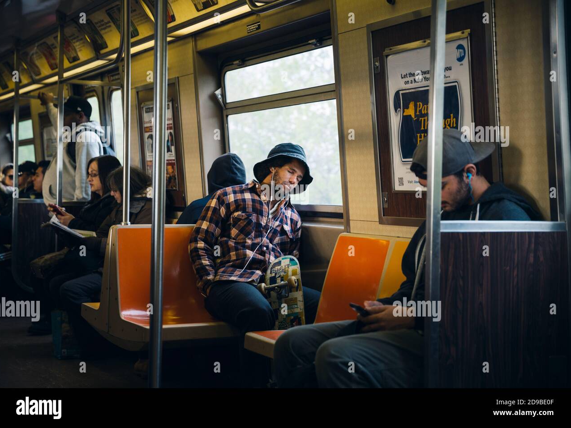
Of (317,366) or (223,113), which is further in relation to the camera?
(223,113)

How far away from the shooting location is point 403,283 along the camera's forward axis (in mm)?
2801

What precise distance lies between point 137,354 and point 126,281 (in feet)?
3.63

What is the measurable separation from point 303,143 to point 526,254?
2.40m

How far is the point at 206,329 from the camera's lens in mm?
3302

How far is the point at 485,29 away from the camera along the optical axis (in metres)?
2.85

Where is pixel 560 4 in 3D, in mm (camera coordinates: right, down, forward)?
(1119, -853, 2548)

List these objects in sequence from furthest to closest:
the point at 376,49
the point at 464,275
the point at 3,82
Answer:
1. the point at 3,82
2. the point at 376,49
3. the point at 464,275

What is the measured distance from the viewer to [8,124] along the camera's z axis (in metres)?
10.8

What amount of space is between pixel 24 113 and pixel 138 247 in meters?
7.36

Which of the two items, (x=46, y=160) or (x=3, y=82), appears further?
(x=3, y=82)

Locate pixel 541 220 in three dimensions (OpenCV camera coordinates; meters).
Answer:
(1.09, 0.03, 2.66)

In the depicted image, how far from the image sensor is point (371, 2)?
350 cm

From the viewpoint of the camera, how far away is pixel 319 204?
4426mm

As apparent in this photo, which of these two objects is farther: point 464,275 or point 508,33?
point 508,33

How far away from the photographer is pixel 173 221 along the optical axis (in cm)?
606

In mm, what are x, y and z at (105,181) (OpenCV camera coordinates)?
(-1519, -275, 5284)

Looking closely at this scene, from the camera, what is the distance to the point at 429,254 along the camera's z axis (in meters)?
2.18

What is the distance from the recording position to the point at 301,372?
2.65m

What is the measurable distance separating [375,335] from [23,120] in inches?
363

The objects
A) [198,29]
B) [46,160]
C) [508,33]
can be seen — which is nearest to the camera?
[508,33]

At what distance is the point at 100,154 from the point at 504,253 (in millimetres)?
4556

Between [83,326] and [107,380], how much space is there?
704 millimetres
